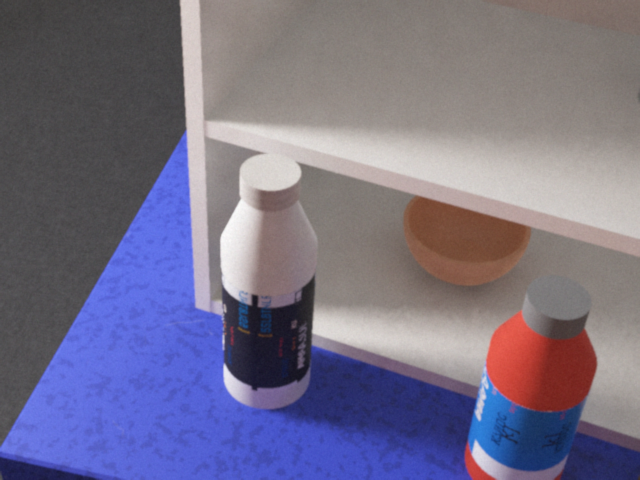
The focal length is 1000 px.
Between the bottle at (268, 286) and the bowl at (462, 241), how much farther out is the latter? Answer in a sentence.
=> The extra depth of the bowl at (462, 241) over the bottle at (268, 286) is 16.0 cm.
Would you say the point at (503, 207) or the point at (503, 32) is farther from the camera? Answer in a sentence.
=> Between the point at (503, 207) and the point at (503, 32), the greater distance from the camera belongs to the point at (503, 32).
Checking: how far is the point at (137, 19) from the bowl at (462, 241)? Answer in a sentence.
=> The point at (137, 19) and the bowl at (462, 241) are 194.4 cm apart.
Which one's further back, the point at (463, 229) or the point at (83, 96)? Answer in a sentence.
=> When the point at (463, 229) and the point at (83, 96) are compared by camera distance, the farther is the point at (83, 96).
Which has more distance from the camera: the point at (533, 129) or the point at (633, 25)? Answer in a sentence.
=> Of the pair the point at (633, 25) and the point at (533, 129), the one farther out is the point at (633, 25).
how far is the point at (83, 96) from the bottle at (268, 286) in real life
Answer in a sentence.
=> distance from the bottle at (268, 286) to the point at (83, 96) is roughly 177.9 cm
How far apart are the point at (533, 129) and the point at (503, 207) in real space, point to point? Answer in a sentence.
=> The Euclidean distance from the point at (533, 129) to the point at (503, 207) measures 6.9 cm.
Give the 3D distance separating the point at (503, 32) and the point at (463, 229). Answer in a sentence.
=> distance from the point at (503, 32) to the point at (463, 229) is roughly 13.3 cm
